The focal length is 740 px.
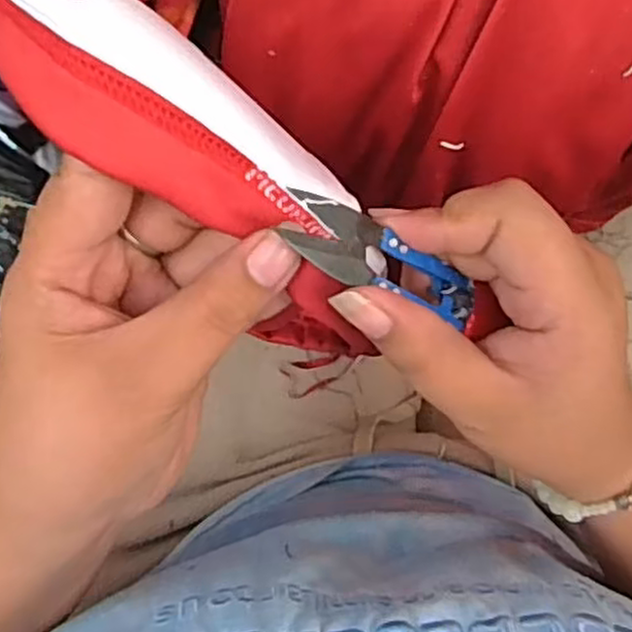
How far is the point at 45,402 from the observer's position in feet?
0.71

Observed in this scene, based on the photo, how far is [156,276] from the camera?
23.6 cm

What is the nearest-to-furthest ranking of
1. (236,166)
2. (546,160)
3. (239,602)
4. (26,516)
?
(236,166) → (26,516) → (239,602) → (546,160)

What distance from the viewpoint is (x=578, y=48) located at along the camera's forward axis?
247 mm

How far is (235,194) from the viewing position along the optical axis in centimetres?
20.7

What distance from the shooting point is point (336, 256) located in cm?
21.3

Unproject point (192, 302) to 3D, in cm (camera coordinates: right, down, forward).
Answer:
(-3.4, -0.4, 21.0)

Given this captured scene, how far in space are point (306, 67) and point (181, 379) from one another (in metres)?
0.14

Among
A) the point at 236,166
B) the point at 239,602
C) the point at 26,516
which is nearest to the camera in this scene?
the point at 236,166

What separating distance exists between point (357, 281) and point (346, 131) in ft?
0.33

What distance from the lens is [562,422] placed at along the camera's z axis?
231mm

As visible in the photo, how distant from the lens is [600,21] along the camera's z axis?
24.0cm

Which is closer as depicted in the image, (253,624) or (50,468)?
(50,468)

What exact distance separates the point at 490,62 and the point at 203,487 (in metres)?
0.30

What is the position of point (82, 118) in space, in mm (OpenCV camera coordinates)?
(-59, -51, 190)

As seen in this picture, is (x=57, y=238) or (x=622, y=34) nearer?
(x=57, y=238)

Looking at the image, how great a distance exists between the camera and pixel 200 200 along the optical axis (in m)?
0.21

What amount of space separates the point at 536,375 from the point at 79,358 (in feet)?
0.44

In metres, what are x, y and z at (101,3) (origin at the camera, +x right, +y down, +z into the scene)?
(-0.053, -0.078, 0.182)

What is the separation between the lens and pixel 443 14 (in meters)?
0.24

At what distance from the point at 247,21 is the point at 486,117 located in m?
0.10

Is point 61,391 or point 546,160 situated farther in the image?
point 546,160
